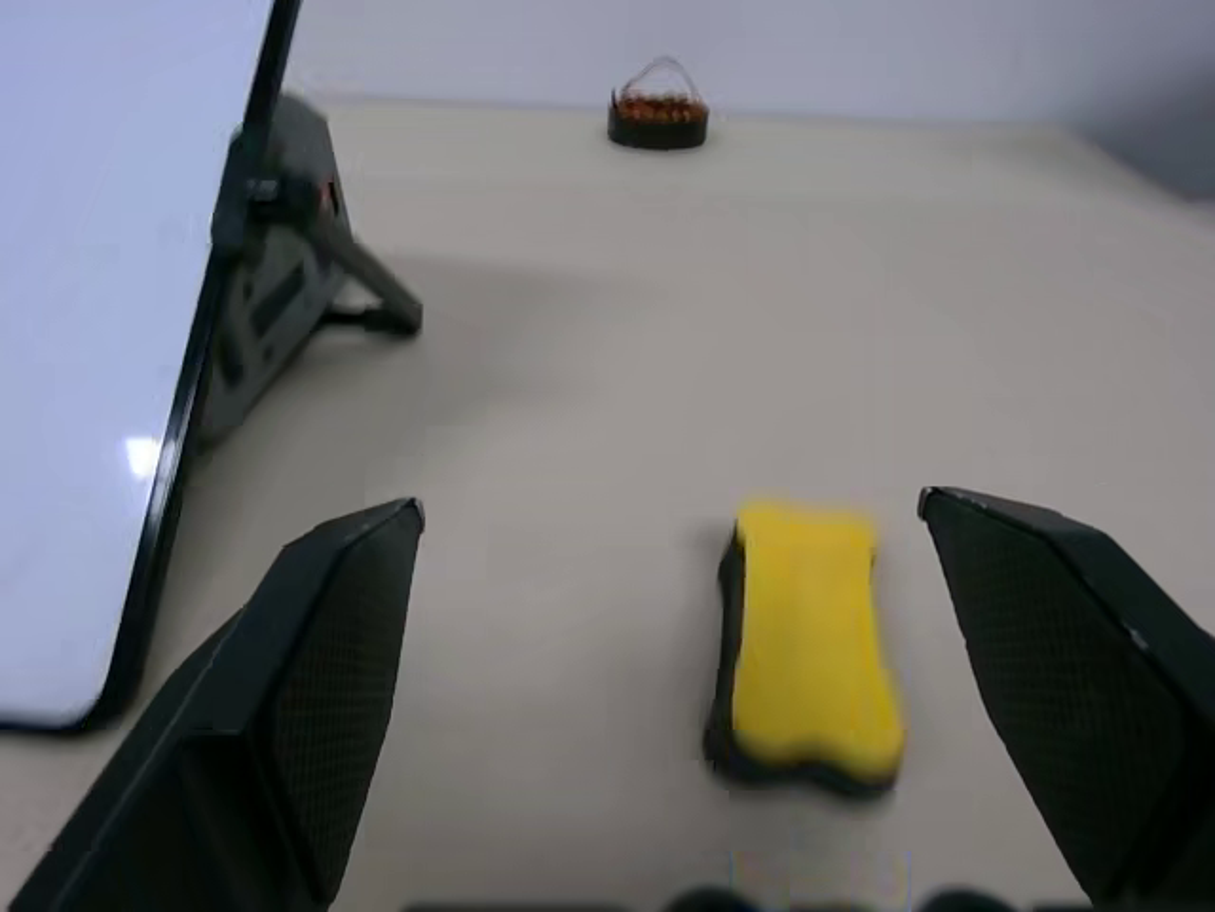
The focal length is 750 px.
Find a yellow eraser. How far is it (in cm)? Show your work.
Pixel: (813, 641)
Edges: (722, 641), (882, 655)
Apparent size = √((882 - 722)² + (655 - 641)²) = 161 px
True size ≈ 3.8 cm
Distance from the camera = focal length × true size / apparent size = 750 × 3.8 / 161 = 17.7 cm
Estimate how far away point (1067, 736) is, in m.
0.072
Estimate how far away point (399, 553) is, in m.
0.093
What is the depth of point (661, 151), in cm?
54.7
